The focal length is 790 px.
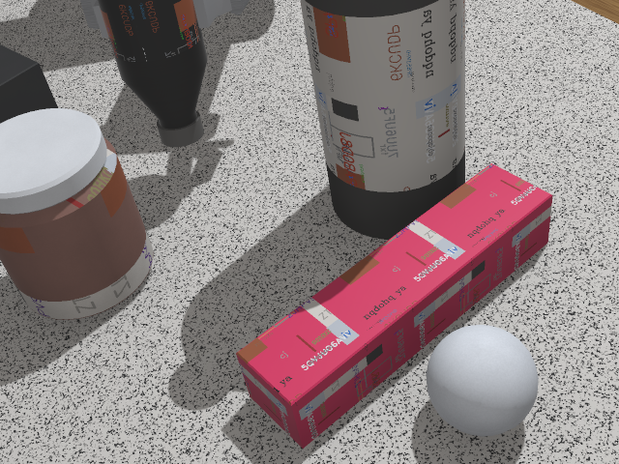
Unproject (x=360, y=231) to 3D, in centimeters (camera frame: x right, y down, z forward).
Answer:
(3.2, 0.0, 50.3)

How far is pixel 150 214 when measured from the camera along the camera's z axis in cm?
54.7

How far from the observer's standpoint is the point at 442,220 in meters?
0.446

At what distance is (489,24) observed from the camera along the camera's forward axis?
0.662 m

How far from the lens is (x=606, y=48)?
0.614 m

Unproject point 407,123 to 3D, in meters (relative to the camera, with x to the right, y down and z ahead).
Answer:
(0.054, -0.060, 0.435)

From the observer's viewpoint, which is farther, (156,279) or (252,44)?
(252,44)

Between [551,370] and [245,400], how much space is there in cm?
16.2

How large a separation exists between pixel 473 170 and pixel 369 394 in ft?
0.620

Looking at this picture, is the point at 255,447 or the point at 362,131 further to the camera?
the point at 362,131

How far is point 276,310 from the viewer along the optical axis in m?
0.468

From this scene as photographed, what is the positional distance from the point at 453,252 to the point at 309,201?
13.5cm

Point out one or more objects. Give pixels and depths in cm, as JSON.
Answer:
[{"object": "bottle", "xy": [161, 61], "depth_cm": 48.4}, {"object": "jar", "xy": [68, 216], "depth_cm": 42.7}, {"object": "ball", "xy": [482, 380], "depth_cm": 35.8}, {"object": "box", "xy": [394, 303], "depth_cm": 40.8}]

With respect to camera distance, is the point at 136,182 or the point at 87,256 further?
the point at 136,182

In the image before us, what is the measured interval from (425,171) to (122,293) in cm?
19.5

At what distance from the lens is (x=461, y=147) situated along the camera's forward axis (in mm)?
477

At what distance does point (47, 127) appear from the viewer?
454 mm

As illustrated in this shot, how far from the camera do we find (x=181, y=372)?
44.5 centimetres
